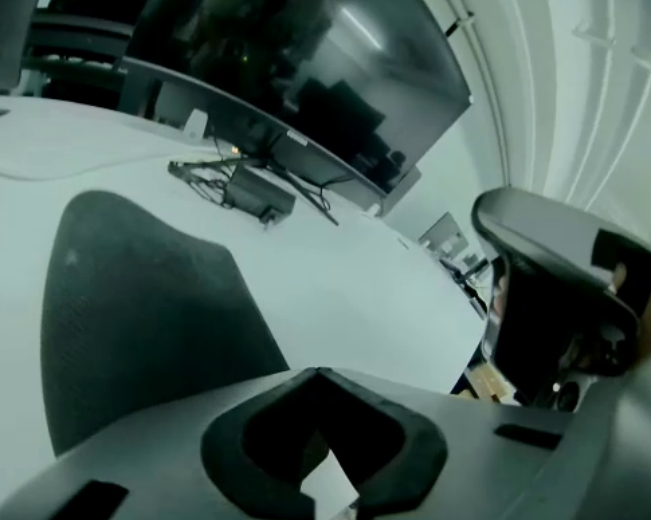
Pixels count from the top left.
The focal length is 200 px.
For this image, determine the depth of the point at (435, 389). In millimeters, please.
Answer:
250 mm or so.
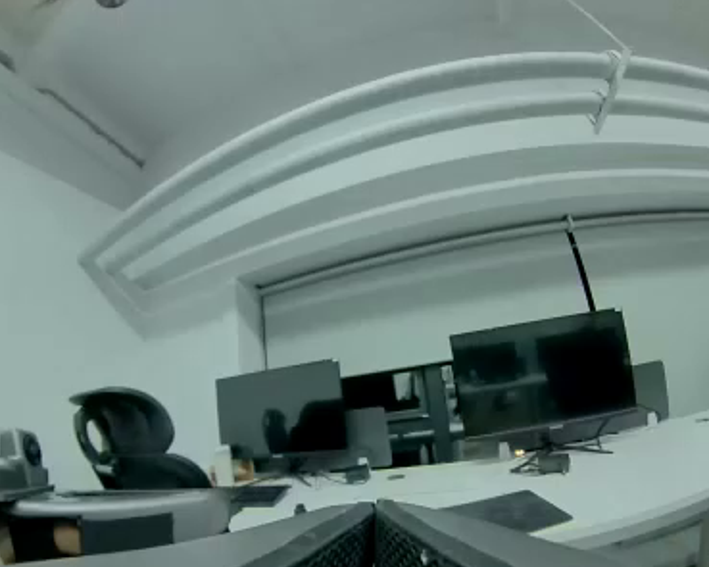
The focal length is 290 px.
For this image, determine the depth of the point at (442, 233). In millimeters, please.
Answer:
1420 mm or so.
